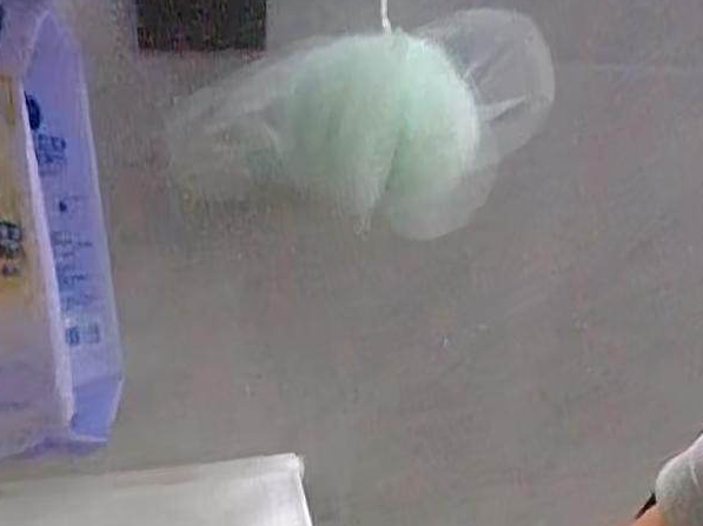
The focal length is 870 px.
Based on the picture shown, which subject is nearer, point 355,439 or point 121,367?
point 121,367

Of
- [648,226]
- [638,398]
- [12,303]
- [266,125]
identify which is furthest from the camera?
[638,398]

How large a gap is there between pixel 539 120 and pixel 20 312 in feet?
1.299

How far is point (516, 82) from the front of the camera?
62.0 cm

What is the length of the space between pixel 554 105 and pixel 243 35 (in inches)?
9.46

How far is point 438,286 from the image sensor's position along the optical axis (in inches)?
28.30

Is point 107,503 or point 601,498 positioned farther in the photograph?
point 601,498

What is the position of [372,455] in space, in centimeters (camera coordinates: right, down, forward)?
(2.0, 17.8, 80.4)

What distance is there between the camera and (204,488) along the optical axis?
694mm

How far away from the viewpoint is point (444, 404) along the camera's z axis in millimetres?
803

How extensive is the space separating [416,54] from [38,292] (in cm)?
30.4

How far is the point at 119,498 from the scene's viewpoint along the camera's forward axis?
67.7 centimetres

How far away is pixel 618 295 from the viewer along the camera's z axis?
0.796 metres

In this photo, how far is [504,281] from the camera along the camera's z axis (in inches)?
29.04

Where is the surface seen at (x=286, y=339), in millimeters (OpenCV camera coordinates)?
(-53, 63, 720)

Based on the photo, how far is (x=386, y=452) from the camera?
808mm

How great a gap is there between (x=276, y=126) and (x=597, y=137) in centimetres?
28.6

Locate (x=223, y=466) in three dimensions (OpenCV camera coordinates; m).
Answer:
(-0.104, 0.166, 0.712)

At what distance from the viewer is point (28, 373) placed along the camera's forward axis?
0.638 metres

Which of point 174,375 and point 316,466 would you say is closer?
point 174,375

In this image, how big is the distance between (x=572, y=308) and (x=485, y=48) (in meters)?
0.279

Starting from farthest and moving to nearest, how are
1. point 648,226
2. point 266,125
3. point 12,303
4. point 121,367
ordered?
1. point 648,226
2. point 121,367
3. point 12,303
4. point 266,125

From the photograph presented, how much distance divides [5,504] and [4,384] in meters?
0.097
